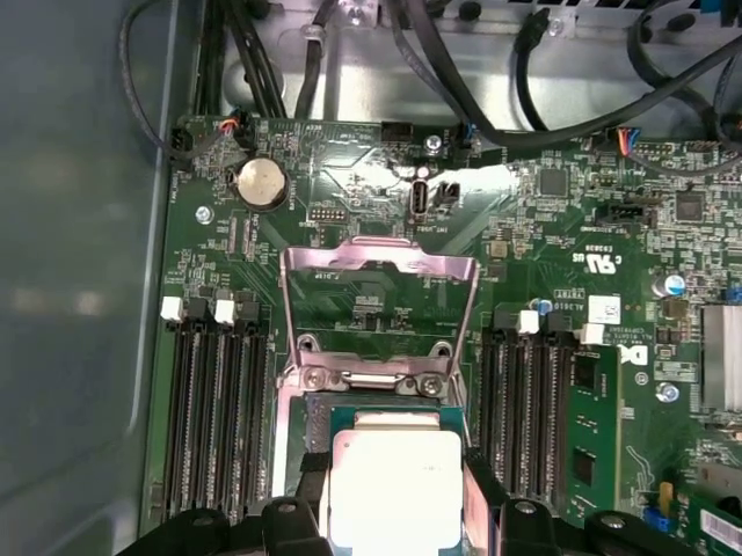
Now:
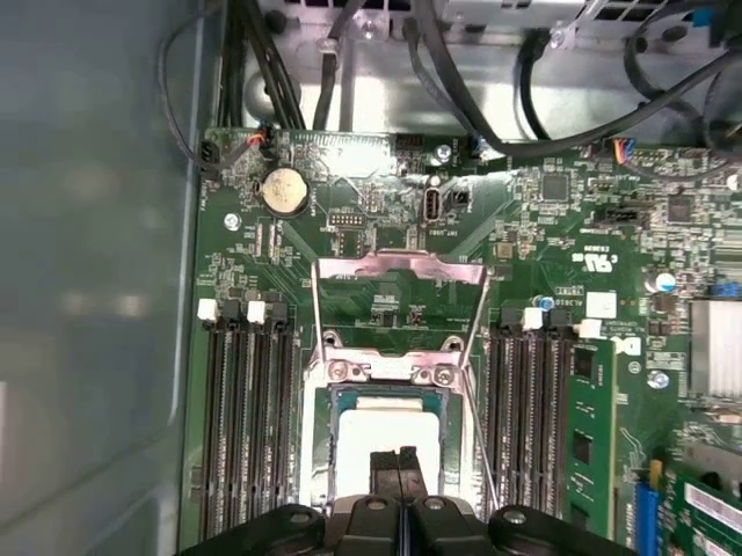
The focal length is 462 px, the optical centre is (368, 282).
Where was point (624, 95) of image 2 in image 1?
[627, 86]
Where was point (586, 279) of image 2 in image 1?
[587, 281]
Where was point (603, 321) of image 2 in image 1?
[606, 327]
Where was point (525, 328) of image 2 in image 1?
[521, 333]
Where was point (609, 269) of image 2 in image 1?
[612, 270]
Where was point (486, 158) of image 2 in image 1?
[479, 149]
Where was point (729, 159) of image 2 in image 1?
[740, 153]
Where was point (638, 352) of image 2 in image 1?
[645, 362]
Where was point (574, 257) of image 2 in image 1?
[574, 257]
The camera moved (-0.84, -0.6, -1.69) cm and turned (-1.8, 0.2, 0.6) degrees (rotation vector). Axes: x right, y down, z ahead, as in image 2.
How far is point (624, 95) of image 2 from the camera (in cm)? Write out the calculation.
Same point in image 1: (627, 86)
Lens distortion: small
Corrected for the turn = (627, 86) rotated by (1.8, -0.2, -0.6) degrees = (626, 66)
Disparity in y = 66 - 95 = -29 px
Pixels from centre = 66 - 282 = -216 px
Depth = (focal length · move down - pixels from centre · move ahead) / disparity = (462 · (-0.6) - (-216) · (-1.69)) / (-29) = (-277.2 - 365.04) / (-29) = -642.24 / (-29) = 22.1 cm
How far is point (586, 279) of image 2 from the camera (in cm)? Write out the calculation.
Same point in image 1: (587, 281)
Lens distortion: small
Corrected for the turn = (587, 281) rotated by (1.8, -0.2, -0.6) degrees = (585, 264)
Disparity in y = 264 - 279 = -15 px
Pixels from centre = 264 - 282 = -18 px
Depth = (focal length · move down - pixels from centre · move ahead) / disparity = (462 · (-0.6) - (-18) · (-1.69)) / (-15) = (-277.2 - 30.42) / (-15) = -307.62 / (-15) = 20.5 cm
